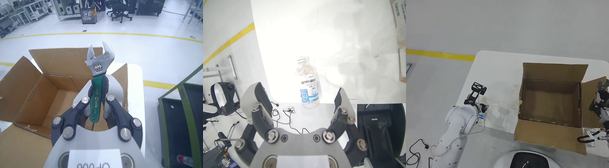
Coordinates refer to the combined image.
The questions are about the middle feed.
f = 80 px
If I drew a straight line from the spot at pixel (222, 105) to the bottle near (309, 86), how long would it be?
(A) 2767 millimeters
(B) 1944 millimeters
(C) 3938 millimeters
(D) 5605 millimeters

B

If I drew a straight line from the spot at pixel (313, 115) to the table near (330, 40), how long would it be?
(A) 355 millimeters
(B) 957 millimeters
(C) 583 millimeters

B

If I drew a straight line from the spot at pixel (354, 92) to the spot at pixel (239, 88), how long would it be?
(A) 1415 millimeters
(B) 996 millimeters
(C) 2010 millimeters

C

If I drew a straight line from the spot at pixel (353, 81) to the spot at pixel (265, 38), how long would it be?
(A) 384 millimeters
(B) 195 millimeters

A

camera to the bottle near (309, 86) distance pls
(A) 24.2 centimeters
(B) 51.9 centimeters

A

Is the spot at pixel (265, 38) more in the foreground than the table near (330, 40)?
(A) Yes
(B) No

B

